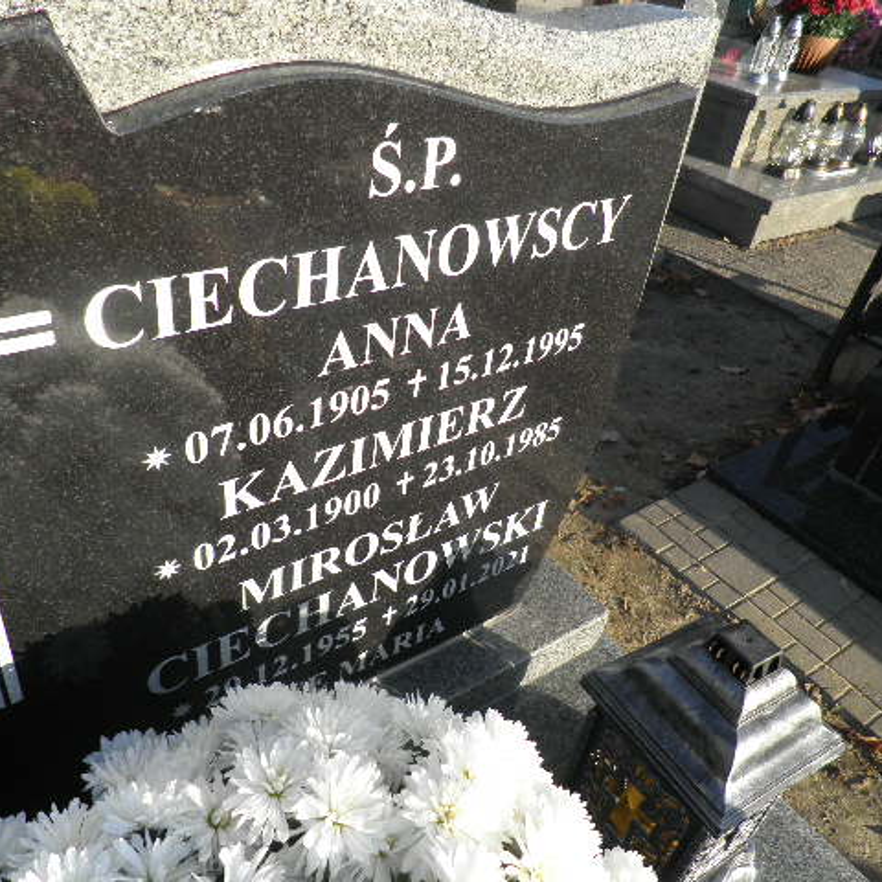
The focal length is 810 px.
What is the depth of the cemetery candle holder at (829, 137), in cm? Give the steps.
Opposite edges: (840, 102), (818, 171)
Real size ≈ 34.1 cm
Apparent size = √((840 - 818)² + (171 - 102)²) = 72 px
Depth = focal length × real size / apparent size = 810 × 34.1 / 72 = 383.6 cm
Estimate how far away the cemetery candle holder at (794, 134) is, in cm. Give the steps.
Opposite edges: (812, 100), (778, 177)
Real size ≈ 38.7 cm
Apparent size = √((812 - 778)² + (177 - 100)²) = 84 px
Depth = focal length × real size / apparent size = 810 × 38.7 / 84 = 373.2 cm
